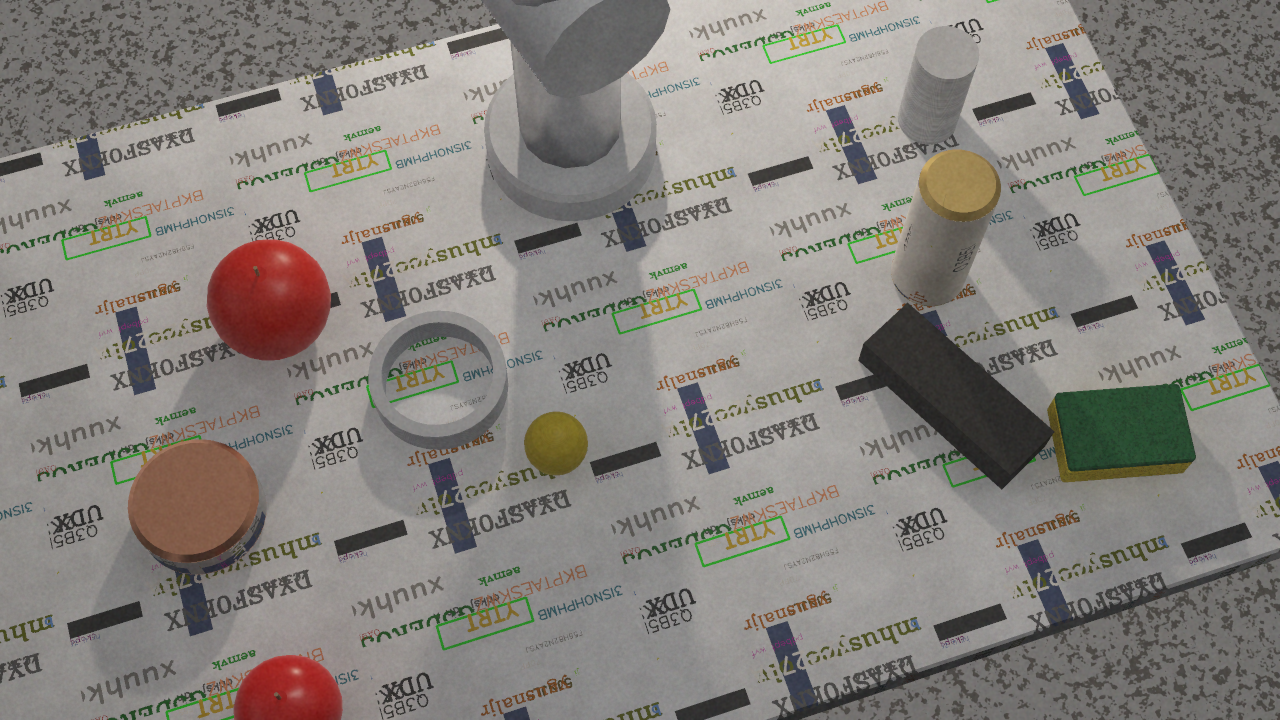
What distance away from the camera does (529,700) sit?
1.09 m

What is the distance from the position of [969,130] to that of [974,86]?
0.04 metres

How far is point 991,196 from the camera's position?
1089 millimetres

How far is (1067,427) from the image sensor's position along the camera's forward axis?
113.9 cm

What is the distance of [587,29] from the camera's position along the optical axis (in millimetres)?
1030

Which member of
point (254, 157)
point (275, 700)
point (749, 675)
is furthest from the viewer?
point (254, 157)

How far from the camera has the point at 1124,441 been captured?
3.725 feet

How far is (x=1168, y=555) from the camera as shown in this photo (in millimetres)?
1133

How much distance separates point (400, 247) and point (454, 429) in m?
0.16

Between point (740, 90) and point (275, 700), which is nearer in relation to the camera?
point (275, 700)

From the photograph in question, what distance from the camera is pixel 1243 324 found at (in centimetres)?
212.5

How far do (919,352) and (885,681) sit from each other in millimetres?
224

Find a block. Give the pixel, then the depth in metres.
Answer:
(955, 395), 1.147 metres

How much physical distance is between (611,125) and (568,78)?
0.13 meters

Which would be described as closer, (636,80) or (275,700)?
(275,700)

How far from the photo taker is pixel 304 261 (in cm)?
114.4

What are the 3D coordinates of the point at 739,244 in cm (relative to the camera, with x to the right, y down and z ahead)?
(7.2, -8.3, 122.5)

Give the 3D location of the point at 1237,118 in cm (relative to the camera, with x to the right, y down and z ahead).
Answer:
(79.0, -31.9, 224.7)

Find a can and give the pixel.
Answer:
(944,226)
